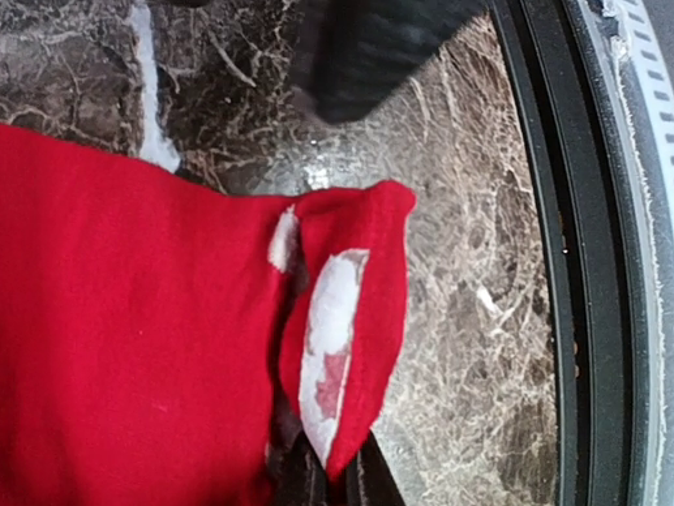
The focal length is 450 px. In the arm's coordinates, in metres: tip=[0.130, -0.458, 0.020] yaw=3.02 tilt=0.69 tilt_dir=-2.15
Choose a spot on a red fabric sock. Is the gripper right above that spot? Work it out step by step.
Red fabric sock: pixel (103, 296)
Spot straight below the gripper: (320, 432)
Offset right in the picture ≈ -0.047 m
Offset up in the picture ≈ 0.033 m
Picture right, in the arm's axes = (cos(yaw), sin(yaw)) = (cos(3.02), sin(3.02)) = (-0.993, 0.121)
Picture up, in the arm's axes = (-sin(yaw), cos(yaw)) = (-0.121, -0.993)
Move = offset right * picture right + offset up * picture up = -0.047 * (-0.993, 0.121) + 0.033 * (-0.121, -0.993) = (0.043, -0.038) m
New position = tip + move = (0.130, -0.458) + (0.043, -0.038) = (0.173, -0.496) m
Length of the move = sqrt(0.043^2 + (-0.038)^2) = 0.057 m
Lined up (within 0.02 m)? 0.057 >= 0.02, so no
